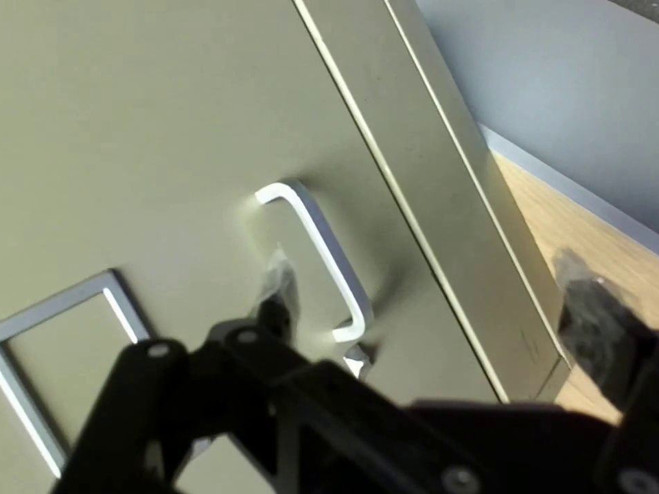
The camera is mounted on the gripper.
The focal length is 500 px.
viewer distance to point (656,325) (metres) = 0.402
closer to viewer the handle at (328,258) vs point (461,223) = handle at (328,258)
estimated depth of point (558,87) (metres) = 0.573
point (384,182) z distance from camera (metres) = 0.348
